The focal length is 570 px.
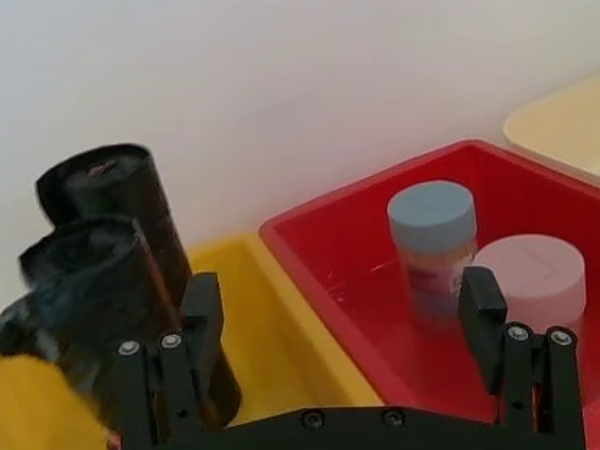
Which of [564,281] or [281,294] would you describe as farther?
[281,294]

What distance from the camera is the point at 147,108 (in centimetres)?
36.4

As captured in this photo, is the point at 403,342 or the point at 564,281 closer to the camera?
the point at 564,281

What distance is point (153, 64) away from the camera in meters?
0.356

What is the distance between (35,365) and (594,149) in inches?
18.33

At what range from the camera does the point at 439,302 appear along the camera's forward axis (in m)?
0.326

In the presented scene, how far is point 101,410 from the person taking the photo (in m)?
0.200

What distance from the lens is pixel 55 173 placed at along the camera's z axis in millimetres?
263

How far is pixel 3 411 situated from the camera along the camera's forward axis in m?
0.321

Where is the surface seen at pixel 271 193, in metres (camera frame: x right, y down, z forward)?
(-0.021, -0.023, 0.425)

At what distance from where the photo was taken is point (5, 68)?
12.77 inches

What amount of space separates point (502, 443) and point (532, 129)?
1.264 ft

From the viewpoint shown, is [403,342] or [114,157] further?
[403,342]

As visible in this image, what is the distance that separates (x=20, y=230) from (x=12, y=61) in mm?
103

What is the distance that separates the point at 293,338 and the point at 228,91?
0.561ft

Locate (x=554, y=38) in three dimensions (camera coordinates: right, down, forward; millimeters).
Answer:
(217, -159, 470)

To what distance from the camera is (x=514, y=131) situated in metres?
0.437
